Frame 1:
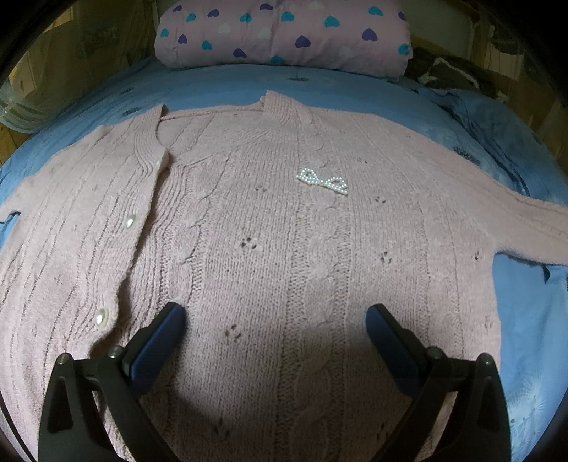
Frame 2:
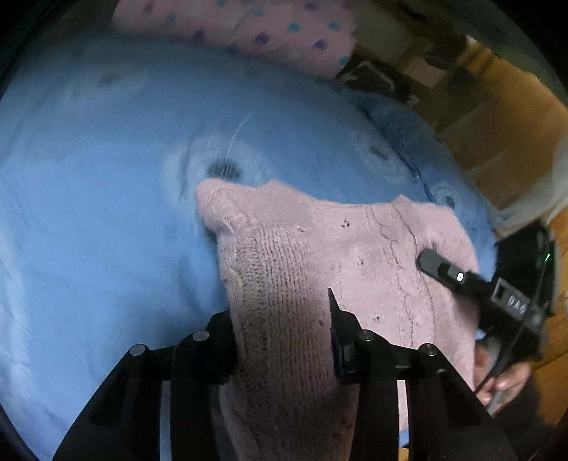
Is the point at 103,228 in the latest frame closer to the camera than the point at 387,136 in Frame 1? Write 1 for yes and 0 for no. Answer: 1
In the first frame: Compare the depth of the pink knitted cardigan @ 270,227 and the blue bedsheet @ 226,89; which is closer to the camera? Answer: The pink knitted cardigan
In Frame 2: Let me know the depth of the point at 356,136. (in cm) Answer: 45.2 centimetres
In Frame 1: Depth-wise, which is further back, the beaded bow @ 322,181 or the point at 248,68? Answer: The point at 248,68
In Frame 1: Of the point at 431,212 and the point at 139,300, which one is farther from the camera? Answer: The point at 431,212
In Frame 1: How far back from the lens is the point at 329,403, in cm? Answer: 7.5 centimetres
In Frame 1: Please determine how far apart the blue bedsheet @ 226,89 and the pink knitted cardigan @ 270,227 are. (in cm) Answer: 33.4 centimetres
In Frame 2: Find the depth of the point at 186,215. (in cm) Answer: 17.3 centimetres
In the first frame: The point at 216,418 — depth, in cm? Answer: 7.1 centimetres
